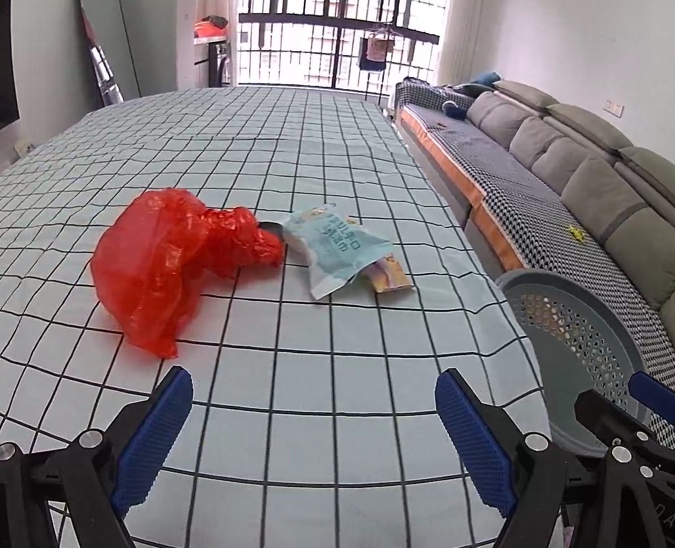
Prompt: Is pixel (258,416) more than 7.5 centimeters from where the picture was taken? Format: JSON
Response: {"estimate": true}

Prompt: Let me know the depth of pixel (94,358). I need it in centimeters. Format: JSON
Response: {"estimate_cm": 19}

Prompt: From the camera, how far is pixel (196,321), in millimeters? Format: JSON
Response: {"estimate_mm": 230}

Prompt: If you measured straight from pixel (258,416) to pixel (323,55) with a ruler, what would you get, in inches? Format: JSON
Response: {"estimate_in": 158}

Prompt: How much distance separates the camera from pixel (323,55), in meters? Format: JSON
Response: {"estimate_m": 3.27}

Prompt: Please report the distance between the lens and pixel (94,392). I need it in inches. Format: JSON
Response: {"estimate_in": 7}

